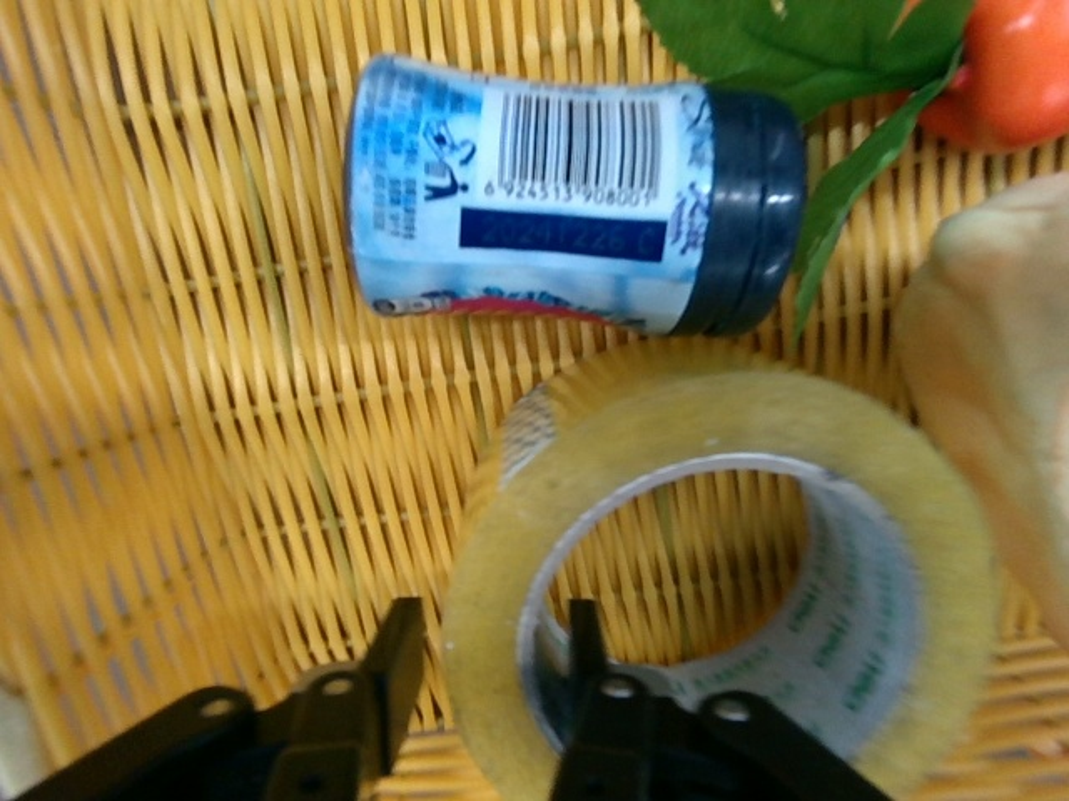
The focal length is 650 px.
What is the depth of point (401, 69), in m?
0.11
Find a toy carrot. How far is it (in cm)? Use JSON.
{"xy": [1019, 67], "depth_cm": 11.6}
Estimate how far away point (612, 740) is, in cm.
10.0
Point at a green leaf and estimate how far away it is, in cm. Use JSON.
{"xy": [804, 50], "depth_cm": 13.1}
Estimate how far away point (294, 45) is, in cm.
14.3
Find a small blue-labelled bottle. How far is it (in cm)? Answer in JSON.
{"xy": [567, 192], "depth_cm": 10.7}
